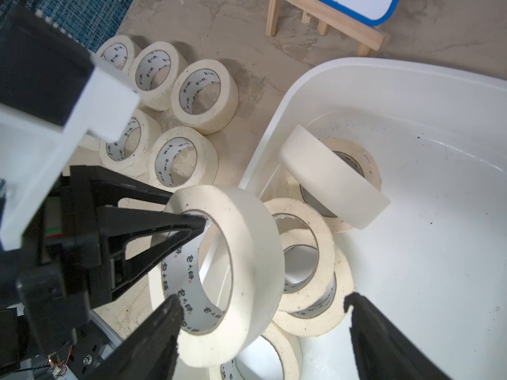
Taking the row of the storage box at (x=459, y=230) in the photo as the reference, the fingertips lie below it.
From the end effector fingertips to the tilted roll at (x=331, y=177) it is 11 cm.
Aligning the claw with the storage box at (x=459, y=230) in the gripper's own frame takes 24 cm right and 7 cm down.
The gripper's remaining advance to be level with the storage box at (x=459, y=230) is 15 cm.
